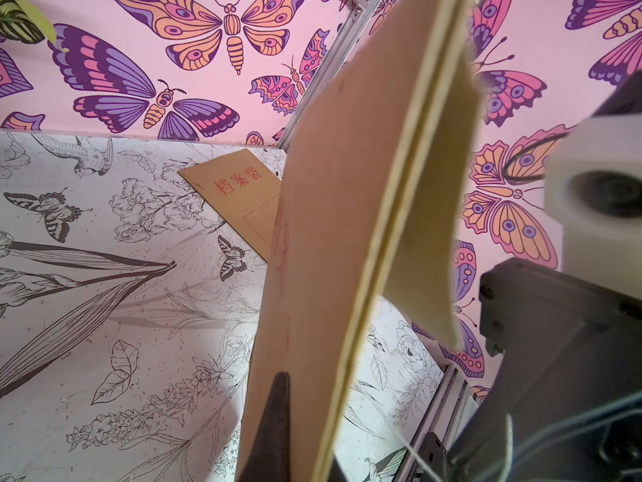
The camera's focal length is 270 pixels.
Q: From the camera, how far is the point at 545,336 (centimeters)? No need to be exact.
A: 13 cm
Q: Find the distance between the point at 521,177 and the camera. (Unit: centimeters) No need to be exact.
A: 55 cm
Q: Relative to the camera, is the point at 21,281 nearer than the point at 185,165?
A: yes
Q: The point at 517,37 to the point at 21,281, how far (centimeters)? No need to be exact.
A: 83 cm
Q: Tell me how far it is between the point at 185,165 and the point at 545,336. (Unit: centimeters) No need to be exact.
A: 60 cm
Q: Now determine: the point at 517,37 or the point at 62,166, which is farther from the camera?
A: the point at 517,37
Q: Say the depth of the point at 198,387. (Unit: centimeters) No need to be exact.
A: 34 cm
